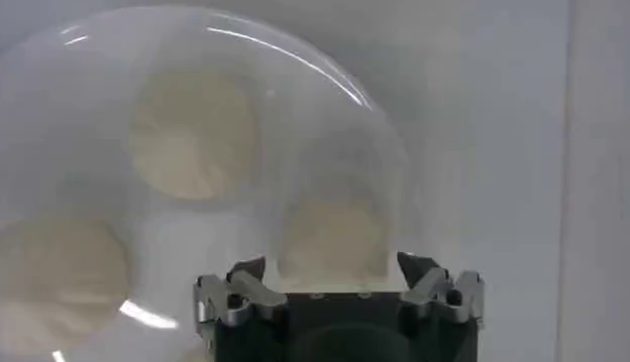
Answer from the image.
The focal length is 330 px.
Is the gap between the camera and the spot at (184, 47) smaller than 20 inches? Format: JSON
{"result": true}

Check whether the distance from the camera to the spot at (528, 57) exceeds 5 inches. Format: JSON
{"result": true}

what is distance of the spot at (358, 157) to the camera
Use inches. Format: JSON
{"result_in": 9.3}

I'm checking: the spot at (286, 205) further than 5 inches from the camera? Format: JSON
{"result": true}

I'd like to know which is nearer the camera: the spot at (210, 231) or the spot at (556, 101). Format: JSON
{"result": "spot at (210, 231)"}

